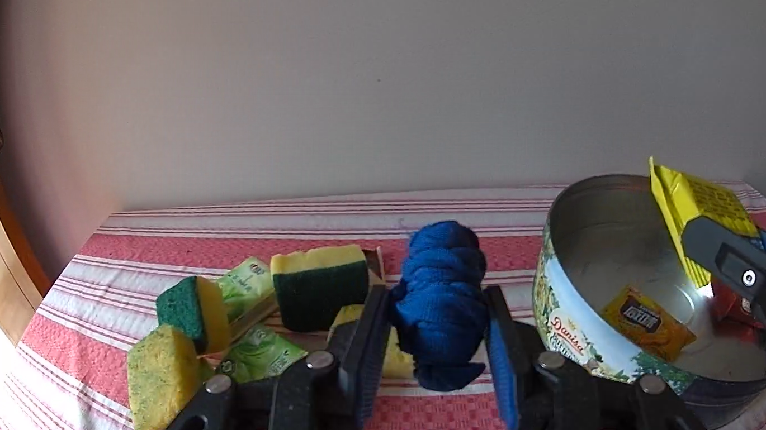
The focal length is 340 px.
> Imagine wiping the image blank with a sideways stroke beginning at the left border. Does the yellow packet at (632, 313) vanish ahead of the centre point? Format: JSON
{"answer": "no"}
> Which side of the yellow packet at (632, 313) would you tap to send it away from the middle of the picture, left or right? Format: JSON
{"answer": "left"}
